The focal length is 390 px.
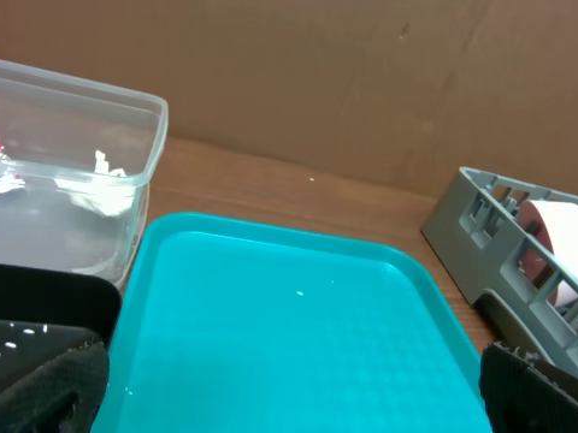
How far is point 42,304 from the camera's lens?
257 mm

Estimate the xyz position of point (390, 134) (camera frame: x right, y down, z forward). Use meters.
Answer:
(0.161, -0.131, 0.617)

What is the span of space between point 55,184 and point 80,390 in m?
0.20

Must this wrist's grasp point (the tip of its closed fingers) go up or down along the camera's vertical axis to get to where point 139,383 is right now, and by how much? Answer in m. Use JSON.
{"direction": "down", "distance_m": 0.073}

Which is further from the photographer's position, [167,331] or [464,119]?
[464,119]

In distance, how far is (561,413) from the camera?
6.7 centimetres

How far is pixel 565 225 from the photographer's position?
0.37 meters

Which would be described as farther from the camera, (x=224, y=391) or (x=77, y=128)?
(x=77, y=128)

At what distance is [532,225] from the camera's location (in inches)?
15.65

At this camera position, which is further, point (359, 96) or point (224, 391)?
point (359, 96)

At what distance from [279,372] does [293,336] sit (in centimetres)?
3.8

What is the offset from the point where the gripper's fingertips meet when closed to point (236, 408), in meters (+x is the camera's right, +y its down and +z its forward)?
(-0.035, 0.092, 0.160)

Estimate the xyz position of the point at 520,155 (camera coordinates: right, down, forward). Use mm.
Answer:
(399, -105, 662)

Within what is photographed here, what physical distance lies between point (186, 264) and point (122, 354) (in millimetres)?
111

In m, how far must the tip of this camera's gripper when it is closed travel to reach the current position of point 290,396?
0.20

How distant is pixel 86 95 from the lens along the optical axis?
382 millimetres

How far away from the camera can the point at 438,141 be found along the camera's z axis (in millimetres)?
633

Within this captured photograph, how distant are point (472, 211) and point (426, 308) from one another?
5.91 inches

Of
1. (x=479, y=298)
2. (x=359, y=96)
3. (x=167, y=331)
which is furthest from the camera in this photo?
(x=359, y=96)

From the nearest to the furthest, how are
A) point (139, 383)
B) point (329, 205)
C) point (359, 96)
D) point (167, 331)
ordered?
point (139, 383) < point (167, 331) < point (329, 205) < point (359, 96)

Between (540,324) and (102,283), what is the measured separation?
1.214 feet

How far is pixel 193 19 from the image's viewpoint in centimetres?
50.8

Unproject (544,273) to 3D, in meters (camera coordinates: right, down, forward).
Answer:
(0.245, 0.055, 0.367)

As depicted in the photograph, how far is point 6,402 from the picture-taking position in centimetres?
6.4

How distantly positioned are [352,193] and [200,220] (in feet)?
0.91

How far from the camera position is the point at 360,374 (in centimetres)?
30.8

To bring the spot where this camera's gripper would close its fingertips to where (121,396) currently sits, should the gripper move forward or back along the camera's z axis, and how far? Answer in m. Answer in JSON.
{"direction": "forward", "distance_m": 0.144}
